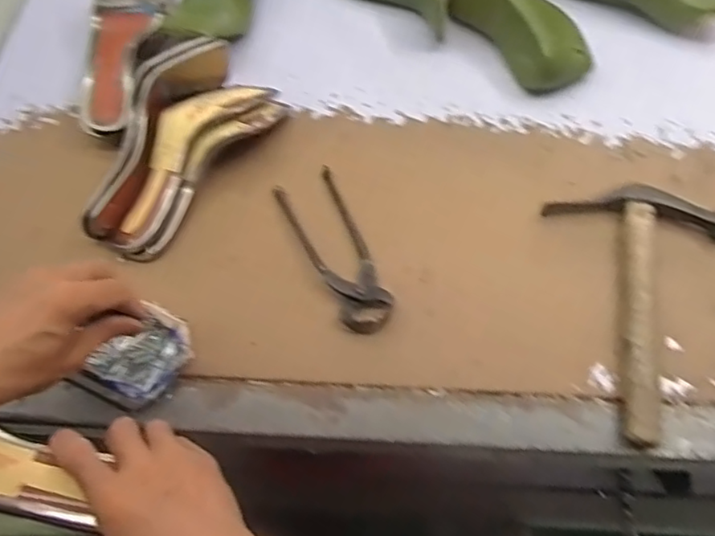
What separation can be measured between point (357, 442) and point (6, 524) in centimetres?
23.7

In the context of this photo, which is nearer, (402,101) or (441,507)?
(402,101)

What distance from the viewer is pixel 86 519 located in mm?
367

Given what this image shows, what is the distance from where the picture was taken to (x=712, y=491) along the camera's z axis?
2.594ft

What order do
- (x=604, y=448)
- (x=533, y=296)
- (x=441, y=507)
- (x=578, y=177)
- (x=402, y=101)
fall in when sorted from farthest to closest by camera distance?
(x=441, y=507) → (x=402, y=101) → (x=578, y=177) → (x=533, y=296) → (x=604, y=448)

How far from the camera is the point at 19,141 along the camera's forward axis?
0.582m

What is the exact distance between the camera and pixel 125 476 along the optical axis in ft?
1.182

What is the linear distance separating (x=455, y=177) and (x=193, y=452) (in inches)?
13.36

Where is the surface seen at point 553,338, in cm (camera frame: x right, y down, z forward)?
(16.0, 5.7, 49.6)

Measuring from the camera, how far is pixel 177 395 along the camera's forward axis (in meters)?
0.467

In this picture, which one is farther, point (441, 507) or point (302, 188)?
point (441, 507)

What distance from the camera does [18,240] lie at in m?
0.545

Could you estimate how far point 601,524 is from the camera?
2.605 ft

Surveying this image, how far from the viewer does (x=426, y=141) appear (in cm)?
59.9

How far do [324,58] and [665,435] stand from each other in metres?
0.477

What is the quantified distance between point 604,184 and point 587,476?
42.7cm

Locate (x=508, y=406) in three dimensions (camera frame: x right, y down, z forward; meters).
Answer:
(0.114, 0.104, 0.460)

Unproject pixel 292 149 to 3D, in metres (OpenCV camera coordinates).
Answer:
(-0.063, -0.116, 0.577)

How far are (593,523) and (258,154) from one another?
0.632 meters

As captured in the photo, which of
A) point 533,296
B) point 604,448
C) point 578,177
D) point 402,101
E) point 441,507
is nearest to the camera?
point 604,448

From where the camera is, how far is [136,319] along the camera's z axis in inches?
17.42

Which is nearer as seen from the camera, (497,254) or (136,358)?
(136,358)

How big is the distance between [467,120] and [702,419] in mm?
337
